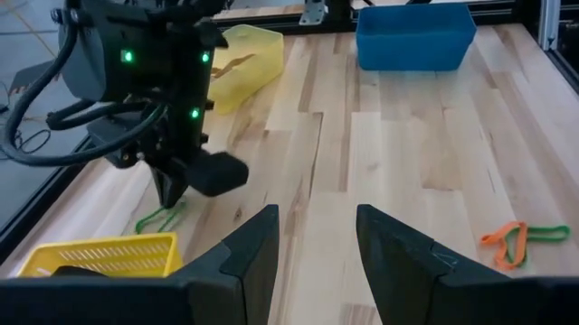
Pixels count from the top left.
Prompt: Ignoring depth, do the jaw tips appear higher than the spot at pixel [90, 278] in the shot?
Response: Yes.

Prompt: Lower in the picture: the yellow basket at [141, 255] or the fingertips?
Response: In the picture, the yellow basket at [141, 255] appears lower than the fingertips.

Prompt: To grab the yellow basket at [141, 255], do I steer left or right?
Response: Left, that's it.

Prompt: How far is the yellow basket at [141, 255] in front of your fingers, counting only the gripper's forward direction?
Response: About 14.9 cm along the axis.

